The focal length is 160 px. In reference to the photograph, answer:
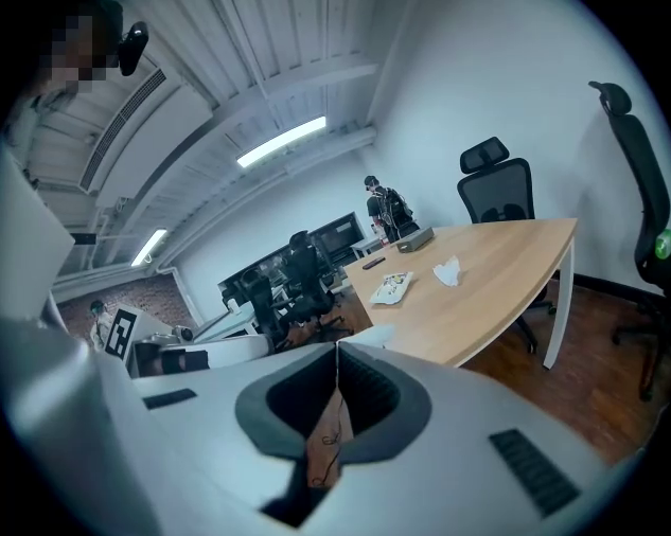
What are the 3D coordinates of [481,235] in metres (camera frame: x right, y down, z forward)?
(0.635, -0.141, 0.545)

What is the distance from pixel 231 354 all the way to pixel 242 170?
3477 mm

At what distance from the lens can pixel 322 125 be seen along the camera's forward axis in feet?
5.20

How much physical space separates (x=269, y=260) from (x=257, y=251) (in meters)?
0.33

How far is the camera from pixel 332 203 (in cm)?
308.8

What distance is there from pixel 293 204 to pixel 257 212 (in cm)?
78.5

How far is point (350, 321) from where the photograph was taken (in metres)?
1.93

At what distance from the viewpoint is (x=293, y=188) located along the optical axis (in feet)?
9.83

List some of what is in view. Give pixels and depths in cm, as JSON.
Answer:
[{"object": "pack", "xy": [391, 286], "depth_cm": 49.3}]

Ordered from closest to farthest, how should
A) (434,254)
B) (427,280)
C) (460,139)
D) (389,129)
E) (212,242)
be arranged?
(427,280) → (434,254) → (460,139) → (389,129) → (212,242)

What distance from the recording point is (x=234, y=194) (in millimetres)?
2430

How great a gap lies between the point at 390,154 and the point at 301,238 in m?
2.15

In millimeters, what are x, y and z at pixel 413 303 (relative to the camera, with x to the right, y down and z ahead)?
(213, 97, 406)

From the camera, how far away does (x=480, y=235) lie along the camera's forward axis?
55.2 centimetres

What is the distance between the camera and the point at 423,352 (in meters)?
0.25

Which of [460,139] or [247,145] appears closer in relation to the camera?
[460,139]

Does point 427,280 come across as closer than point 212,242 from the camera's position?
Yes

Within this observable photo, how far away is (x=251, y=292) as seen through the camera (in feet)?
4.55
